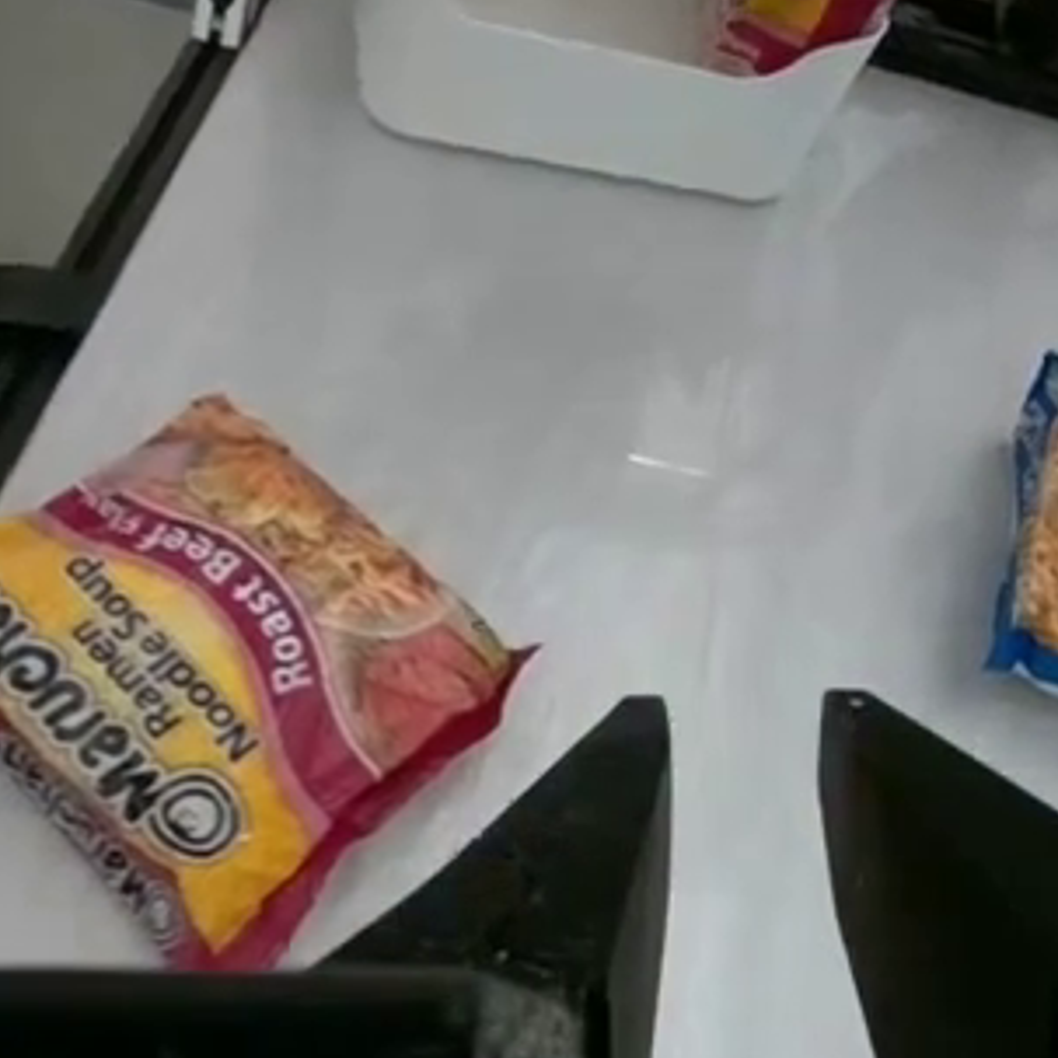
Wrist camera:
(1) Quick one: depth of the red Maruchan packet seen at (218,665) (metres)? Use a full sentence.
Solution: The z-distance from the camera to the red Maruchan packet seen at (218,665) is 0.269 m.
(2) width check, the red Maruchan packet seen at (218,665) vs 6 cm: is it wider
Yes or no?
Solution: Yes.
